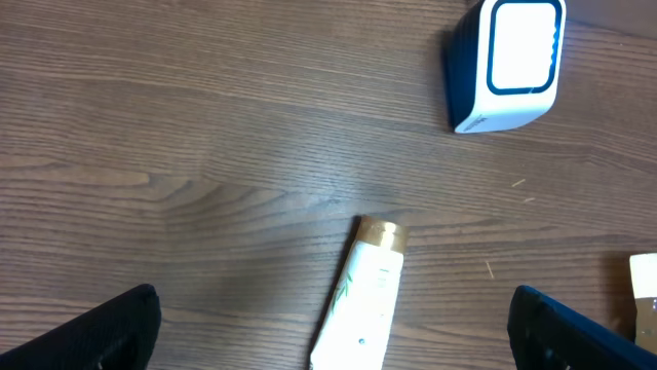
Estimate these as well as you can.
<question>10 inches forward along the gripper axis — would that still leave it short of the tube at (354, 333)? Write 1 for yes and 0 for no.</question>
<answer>0</answer>
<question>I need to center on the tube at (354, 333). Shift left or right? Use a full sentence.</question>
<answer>To grasp the tube at (354, 333), the jaws have to slide right.</answer>
